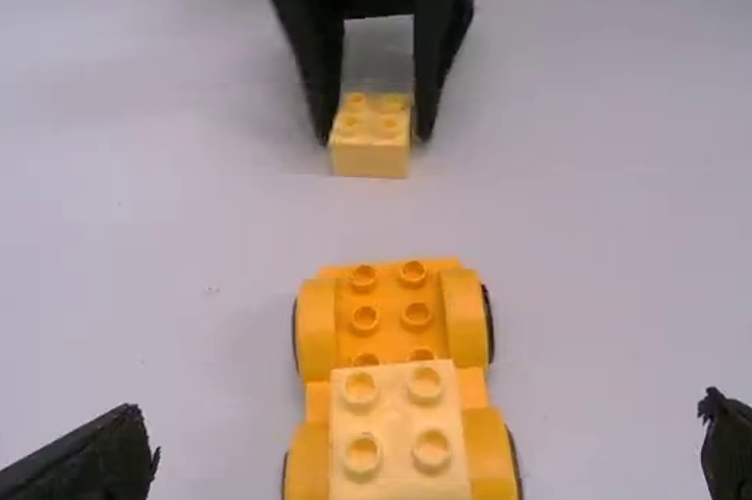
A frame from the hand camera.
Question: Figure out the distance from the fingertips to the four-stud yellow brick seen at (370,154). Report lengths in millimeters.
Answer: 160 mm

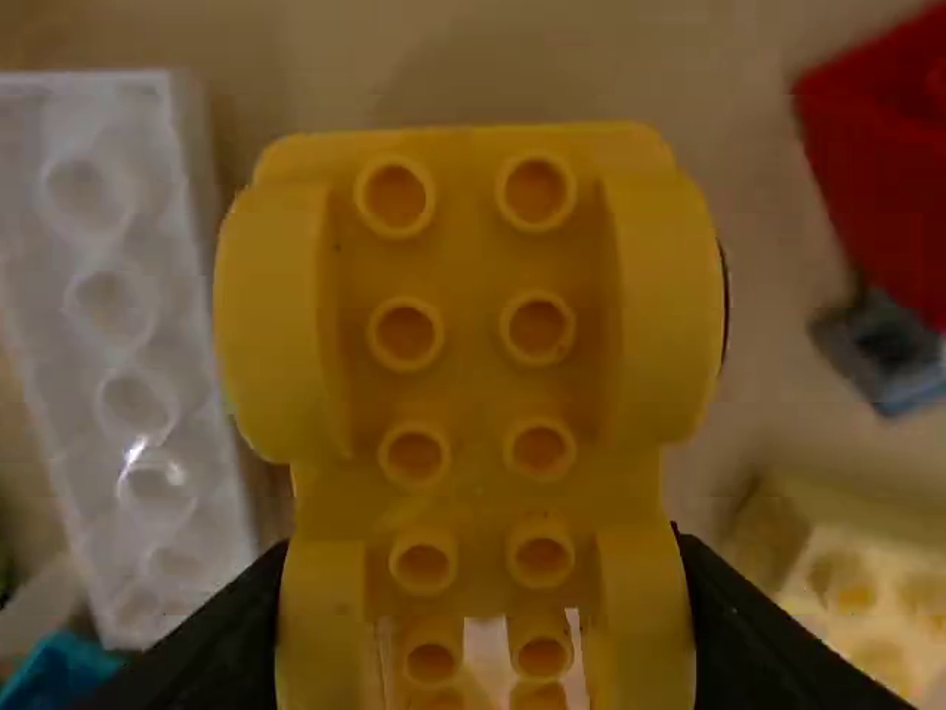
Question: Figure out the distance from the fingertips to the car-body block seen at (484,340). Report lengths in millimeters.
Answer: 45 mm

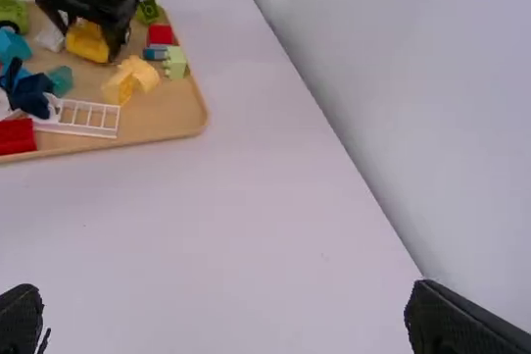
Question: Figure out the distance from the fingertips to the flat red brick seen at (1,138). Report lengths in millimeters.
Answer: 377 mm

